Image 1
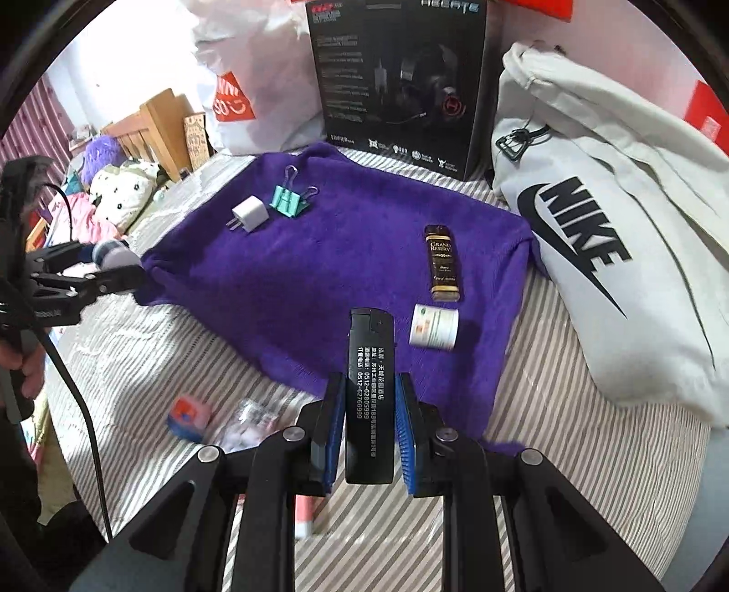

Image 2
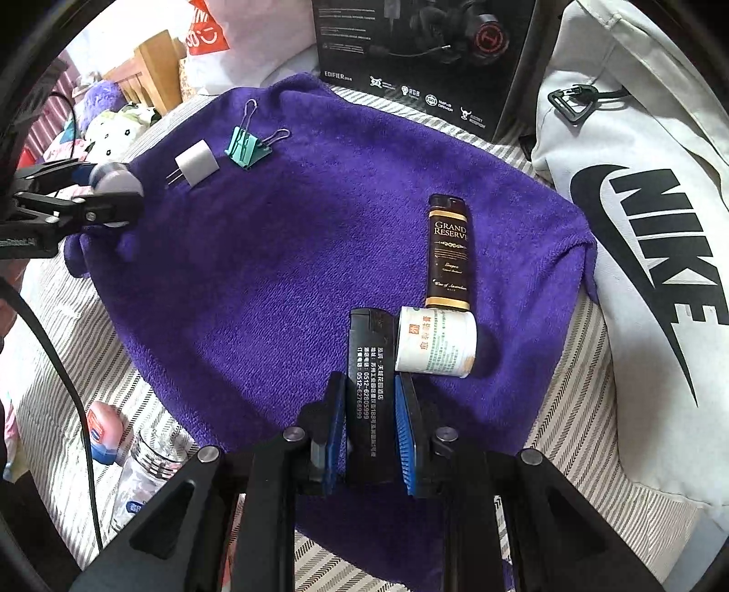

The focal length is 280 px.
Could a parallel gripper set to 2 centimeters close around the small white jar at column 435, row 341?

no

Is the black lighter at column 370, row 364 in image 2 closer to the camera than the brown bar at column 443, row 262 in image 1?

yes

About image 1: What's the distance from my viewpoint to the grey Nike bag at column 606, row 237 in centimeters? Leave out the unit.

14

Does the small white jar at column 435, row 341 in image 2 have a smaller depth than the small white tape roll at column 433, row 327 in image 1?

yes

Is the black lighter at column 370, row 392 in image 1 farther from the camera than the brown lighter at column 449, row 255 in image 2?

no

